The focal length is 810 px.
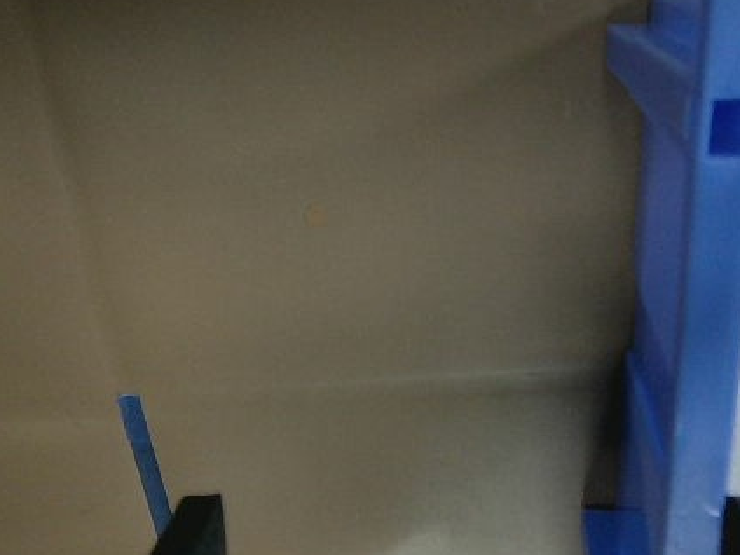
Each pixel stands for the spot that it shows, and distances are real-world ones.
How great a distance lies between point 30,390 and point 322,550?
0.14 m

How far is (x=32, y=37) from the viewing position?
289 millimetres

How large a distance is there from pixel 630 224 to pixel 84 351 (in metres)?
0.22

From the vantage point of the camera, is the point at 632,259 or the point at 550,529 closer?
the point at 632,259

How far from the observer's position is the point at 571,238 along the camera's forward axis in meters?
0.28

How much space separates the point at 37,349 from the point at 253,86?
14.6 centimetres

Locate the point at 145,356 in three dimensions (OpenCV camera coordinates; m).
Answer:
(-0.090, 0.032, 0.329)

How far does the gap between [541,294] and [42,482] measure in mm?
232

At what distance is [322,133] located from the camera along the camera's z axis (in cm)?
28.6

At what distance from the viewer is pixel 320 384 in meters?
0.32

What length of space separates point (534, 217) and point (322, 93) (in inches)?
3.41

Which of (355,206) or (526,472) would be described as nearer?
(355,206)

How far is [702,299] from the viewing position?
146mm

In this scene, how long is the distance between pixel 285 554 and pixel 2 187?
0.19 m

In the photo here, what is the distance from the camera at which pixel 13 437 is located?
35.3cm

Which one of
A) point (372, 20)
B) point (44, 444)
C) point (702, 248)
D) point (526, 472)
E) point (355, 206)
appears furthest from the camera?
point (44, 444)

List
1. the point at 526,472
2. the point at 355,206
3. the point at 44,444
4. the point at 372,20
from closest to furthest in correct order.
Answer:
1. the point at 372,20
2. the point at 355,206
3. the point at 526,472
4. the point at 44,444

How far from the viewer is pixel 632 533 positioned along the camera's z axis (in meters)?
0.28

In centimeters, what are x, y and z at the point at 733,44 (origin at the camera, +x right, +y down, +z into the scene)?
(5.9, -3.8, 12.9)

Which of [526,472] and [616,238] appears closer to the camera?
[616,238]

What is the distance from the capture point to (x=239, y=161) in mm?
294

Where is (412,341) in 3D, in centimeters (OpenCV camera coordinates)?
(1.6, 2.4, 30.9)

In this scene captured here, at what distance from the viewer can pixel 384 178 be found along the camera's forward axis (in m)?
0.29
